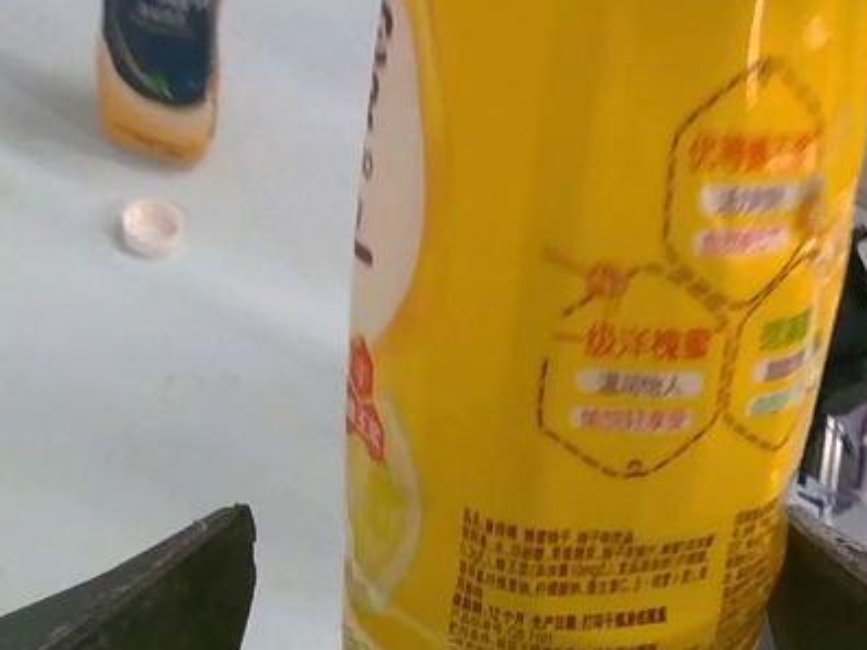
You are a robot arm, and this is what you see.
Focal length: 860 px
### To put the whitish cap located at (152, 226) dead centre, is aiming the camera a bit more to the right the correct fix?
No.

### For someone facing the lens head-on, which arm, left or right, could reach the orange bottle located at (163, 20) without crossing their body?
Right.

